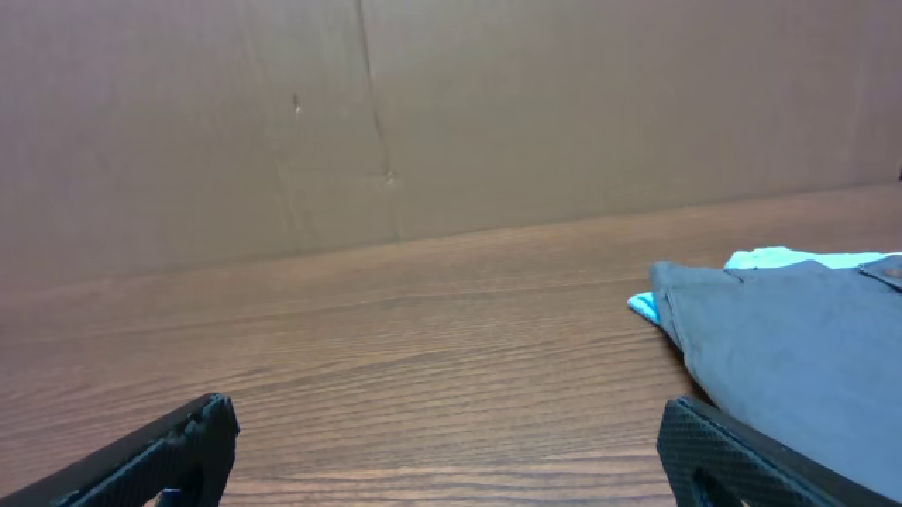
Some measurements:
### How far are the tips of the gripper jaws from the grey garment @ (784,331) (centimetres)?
The grey garment @ (784,331) sits 31.7 centimetres from the gripper's fingertips.

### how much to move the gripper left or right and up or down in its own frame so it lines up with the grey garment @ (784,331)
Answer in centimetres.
To center the grey garment @ (784,331) on the tool axis, the gripper moves 23.0 centimetres to the right and 10.8 centimetres down.

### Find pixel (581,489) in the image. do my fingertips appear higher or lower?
The fingertips are higher in the image.

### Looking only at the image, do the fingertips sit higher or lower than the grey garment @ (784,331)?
In the image, the fingertips appear lower than the grey garment @ (784,331).

